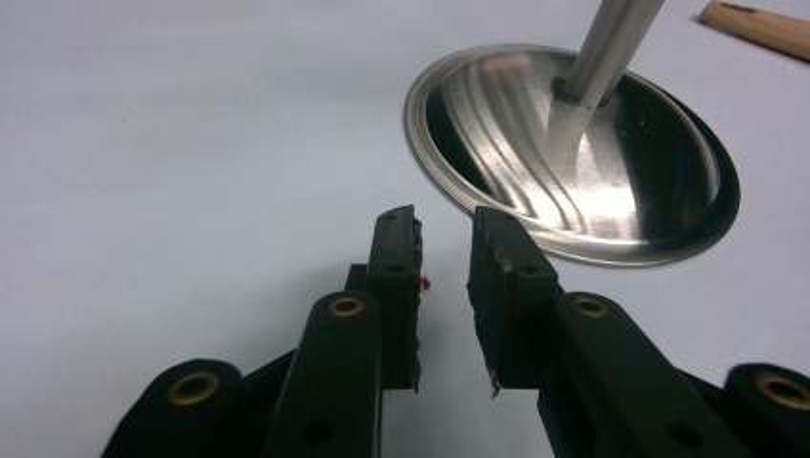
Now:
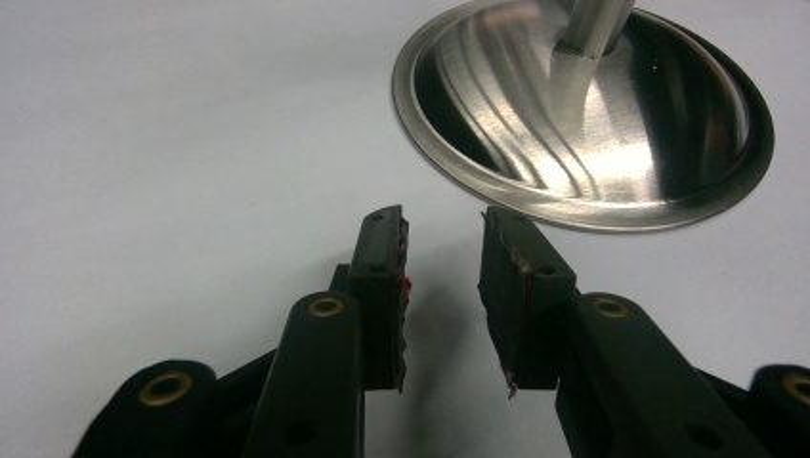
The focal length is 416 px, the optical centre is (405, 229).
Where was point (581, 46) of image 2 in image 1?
[579, 97]
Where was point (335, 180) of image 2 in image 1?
[346, 194]
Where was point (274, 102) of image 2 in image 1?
[291, 118]
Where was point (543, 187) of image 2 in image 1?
[535, 217]
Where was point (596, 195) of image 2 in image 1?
[584, 229]
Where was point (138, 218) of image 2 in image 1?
[154, 212]
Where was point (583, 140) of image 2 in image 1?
[579, 180]
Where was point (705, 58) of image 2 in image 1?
[684, 120]
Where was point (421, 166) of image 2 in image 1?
[427, 190]
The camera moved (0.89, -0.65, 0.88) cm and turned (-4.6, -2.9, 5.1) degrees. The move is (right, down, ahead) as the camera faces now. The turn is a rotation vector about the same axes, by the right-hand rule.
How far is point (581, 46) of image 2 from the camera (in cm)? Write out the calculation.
Same point in image 1: (579, 97)
Lens distortion: small
With the camera's turn undone = (579, 97) rotated by (4.6, 2.9, -5.1) degrees = (595, 39)
Parallax in x = 595 - 581 = 14 px
Pixels from centre = 595 - 405 = 190 px
Depth = (focal length * move right - pixels from centre * move ahead) / parallax = (416 * 0.89 - 190 * 0.88) / 14 = (370.24 - 167.2) / 14 = 203.04 / 14 = 14.5 cm
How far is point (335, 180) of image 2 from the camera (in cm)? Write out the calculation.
Same point in image 1: (346, 194)
Lens distortion: small
With the camera's turn undone = (346, 194) rotated by (4.6, 2.9, -5.1) degrees = (362, 165)
Parallax in x = 362 - 335 = 27 px
Pixels from centre = 362 - 405 = -43 px
Depth = (focal length * move right - pixels from centre * move ahead) / parallax = (416 * 0.89 - (-43) * 0.88) / 27 = (370.24 - (-37.84)) / 27 = 408.08 / 27 = 15.1 cm
